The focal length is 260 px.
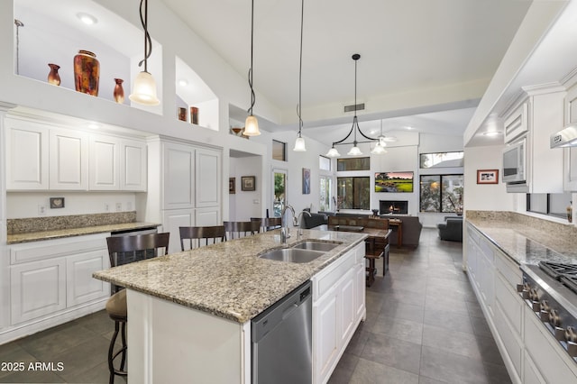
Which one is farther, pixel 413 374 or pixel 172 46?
pixel 172 46

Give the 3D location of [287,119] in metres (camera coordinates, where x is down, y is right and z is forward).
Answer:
(-1.68, -0.03, 5.98)

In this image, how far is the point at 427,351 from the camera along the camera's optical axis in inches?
90.2

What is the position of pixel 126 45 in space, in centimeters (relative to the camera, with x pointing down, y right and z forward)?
(-199, -219, 350)

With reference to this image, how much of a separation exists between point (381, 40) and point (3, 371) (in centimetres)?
523

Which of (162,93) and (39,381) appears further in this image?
(162,93)

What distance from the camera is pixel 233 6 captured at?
3465 millimetres

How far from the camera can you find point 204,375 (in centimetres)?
111

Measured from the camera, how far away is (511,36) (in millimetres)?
3203

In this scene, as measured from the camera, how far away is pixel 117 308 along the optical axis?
1646mm

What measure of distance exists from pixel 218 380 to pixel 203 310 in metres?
0.29

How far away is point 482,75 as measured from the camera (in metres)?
4.01

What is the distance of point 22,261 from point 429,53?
17.7 ft

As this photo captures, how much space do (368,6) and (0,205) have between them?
4.34 metres

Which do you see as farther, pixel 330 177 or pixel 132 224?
pixel 330 177

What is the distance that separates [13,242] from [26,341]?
0.93 metres

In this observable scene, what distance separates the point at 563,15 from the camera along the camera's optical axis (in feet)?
4.24

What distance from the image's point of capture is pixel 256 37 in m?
3.93

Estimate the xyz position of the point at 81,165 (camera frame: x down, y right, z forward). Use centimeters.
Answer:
(-32, -245, 306)

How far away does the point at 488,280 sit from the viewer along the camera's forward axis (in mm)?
2635

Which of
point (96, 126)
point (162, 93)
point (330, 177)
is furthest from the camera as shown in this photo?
point (330, 177)

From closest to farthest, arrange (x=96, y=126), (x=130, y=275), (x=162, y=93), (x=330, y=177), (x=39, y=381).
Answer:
(x=130, y=275)
(x=39, y=381)
(x=96, y=126)
(x=162, y=93)
(x=330, y=177)

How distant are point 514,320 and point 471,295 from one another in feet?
6.26
